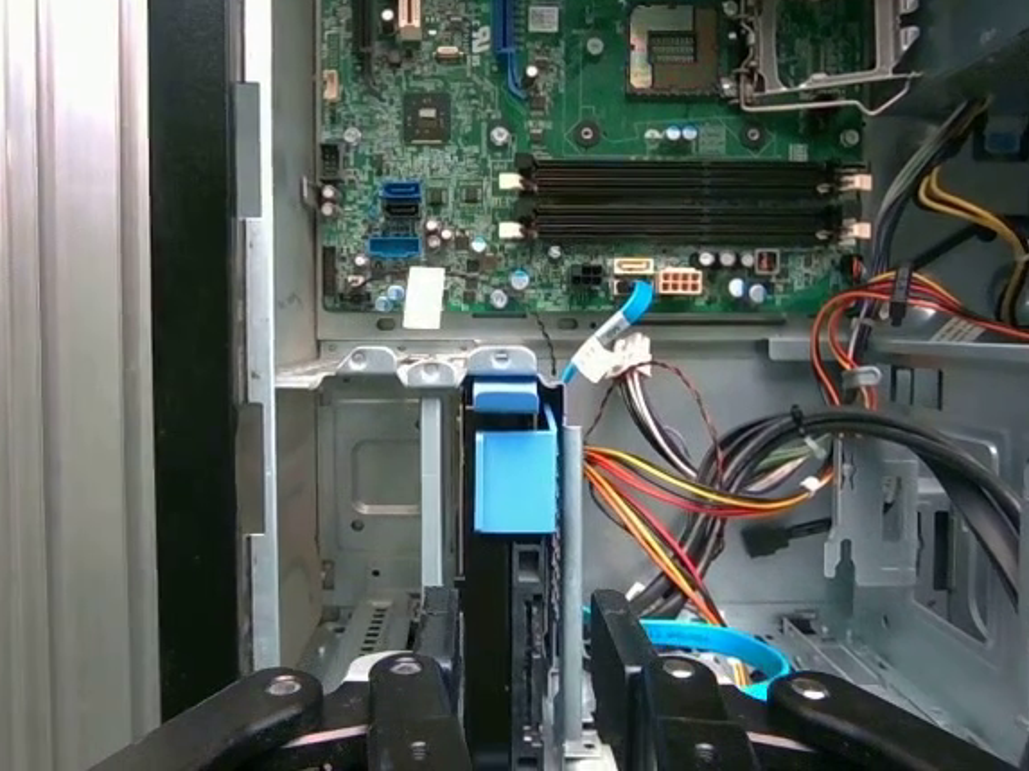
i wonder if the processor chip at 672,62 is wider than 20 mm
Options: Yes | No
Yes
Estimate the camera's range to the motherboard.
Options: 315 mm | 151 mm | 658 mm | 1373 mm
315 mm
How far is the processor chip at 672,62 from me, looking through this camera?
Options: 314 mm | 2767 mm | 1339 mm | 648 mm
314 mm
